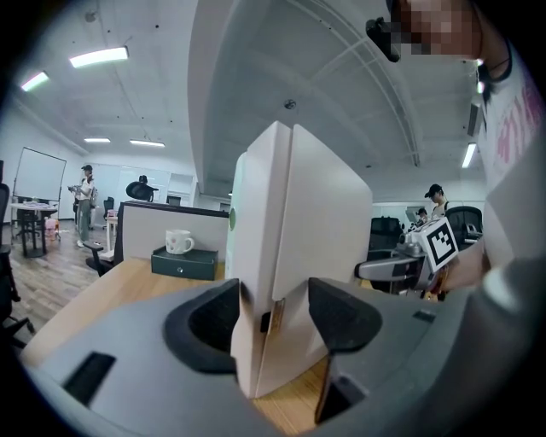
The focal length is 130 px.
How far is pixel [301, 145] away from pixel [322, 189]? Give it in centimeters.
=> Approx. 4.0 centimeters.
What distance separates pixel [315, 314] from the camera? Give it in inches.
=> Approx. 3.0 inches.
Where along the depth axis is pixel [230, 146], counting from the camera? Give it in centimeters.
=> Approx. 384.2 centimeters.
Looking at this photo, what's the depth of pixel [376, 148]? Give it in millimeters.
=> Approx. 2949 millimeters.
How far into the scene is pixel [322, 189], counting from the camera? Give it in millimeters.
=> Approx. 104 millimeters.
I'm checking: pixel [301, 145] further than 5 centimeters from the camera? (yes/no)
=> Yes.
